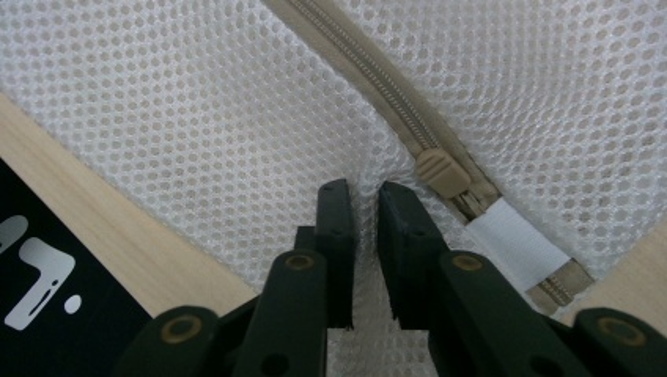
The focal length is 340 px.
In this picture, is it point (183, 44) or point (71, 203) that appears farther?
point (71, 203)

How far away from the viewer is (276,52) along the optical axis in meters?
0.094

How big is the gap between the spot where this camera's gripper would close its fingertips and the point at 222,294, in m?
0.059

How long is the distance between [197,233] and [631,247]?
0.398 ft

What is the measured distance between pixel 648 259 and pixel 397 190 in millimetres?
81

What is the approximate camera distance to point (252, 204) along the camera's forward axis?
0.100 metres

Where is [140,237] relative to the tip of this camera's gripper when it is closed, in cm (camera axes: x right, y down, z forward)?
(-8.0, 1.2, 1.4)

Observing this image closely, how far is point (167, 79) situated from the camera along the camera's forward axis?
100 millimetres

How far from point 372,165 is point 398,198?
13 mm

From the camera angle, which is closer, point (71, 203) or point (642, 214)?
point (642, 214)

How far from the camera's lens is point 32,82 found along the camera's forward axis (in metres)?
0.105

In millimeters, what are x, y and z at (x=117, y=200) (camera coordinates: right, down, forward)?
(-80, 5, 127)

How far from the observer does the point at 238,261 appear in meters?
0.101

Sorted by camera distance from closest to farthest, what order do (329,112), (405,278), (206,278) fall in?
(405,278) < (329,112) < (206,278)

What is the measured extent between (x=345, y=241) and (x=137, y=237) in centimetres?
9.2

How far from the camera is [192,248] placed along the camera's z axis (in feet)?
0.404

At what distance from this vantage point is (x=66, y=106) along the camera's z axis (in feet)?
0.337

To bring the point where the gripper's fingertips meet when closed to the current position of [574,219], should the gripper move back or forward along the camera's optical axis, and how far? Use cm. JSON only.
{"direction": "back", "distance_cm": 2.2}

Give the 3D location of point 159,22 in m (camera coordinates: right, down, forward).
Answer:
(-0.050, -0.048, 0.098)

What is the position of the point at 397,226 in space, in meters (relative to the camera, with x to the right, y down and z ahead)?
(0.014, 0.009, 0.076)

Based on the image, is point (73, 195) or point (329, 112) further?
point (73, 195)

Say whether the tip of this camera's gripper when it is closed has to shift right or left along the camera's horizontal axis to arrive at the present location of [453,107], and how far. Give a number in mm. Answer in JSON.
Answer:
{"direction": "right", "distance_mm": 25}

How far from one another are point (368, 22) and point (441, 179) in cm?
4.7

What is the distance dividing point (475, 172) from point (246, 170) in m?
0.065

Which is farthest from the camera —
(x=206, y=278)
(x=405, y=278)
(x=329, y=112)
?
(x=206, y=278)

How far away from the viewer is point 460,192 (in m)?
0.093

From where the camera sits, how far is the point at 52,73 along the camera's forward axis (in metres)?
0.102
